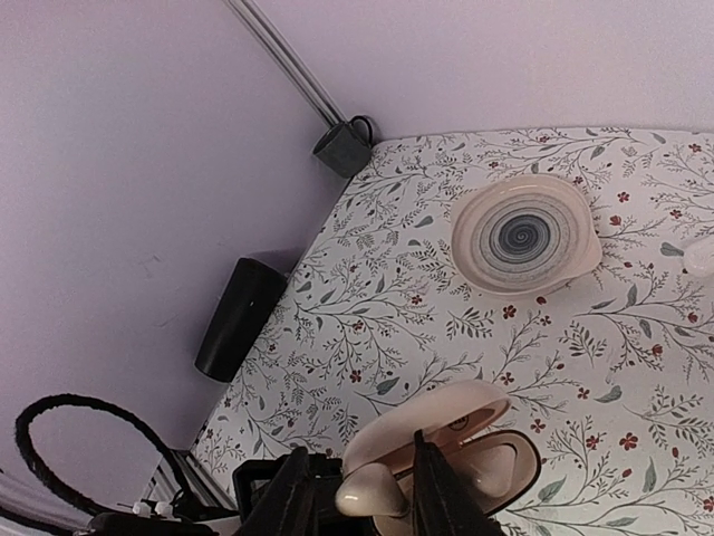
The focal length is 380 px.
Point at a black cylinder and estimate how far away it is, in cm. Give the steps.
Location: (253, 290)
Edges: (216, 310), (259, 332)
Size in the image = sqrt((259 - 216)**2 + (332 - 310)**2) = 48 px
Real size ~ 8.3 cm
Depth = focal length * real size / size in the image = 380 * 8.3 / 48 = 65.7 cm
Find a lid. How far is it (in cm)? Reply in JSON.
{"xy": [452, 412], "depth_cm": 9.4}
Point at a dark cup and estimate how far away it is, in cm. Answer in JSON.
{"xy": [343, 151], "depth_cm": 72.7}
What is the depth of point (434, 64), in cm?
54.4
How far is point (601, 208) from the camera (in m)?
0.405
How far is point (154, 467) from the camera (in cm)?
58.5
